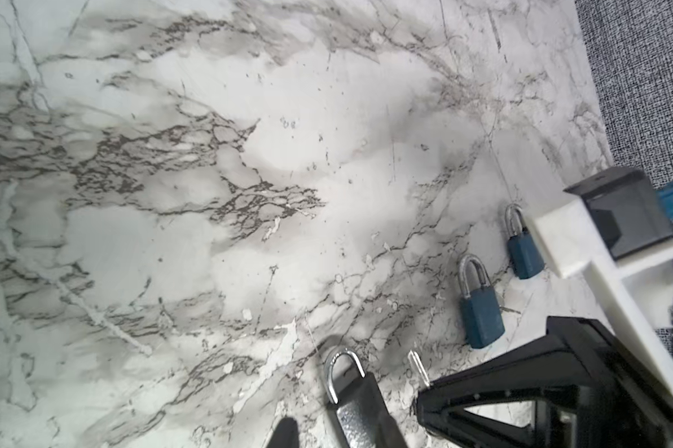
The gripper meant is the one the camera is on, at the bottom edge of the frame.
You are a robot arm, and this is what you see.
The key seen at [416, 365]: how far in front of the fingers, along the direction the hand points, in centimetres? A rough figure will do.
12 centimetres
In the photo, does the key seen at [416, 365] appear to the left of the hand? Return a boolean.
False
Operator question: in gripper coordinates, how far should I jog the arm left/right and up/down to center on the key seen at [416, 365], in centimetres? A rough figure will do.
5 centimetres to the right and 10 centimetres down
